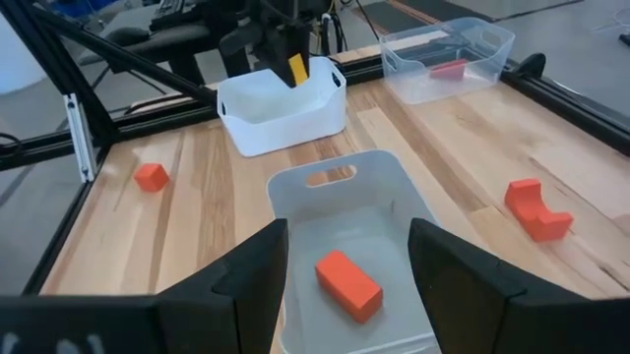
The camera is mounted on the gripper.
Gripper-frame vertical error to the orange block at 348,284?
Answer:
13.0 centimetres down
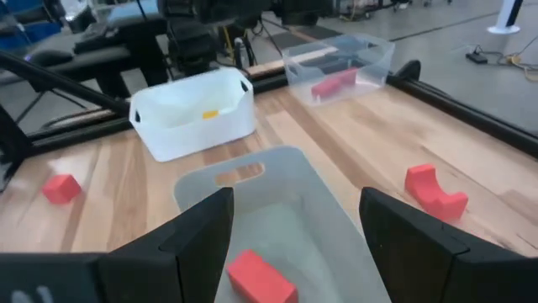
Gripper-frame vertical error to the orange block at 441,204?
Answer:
9.2 centimetres down
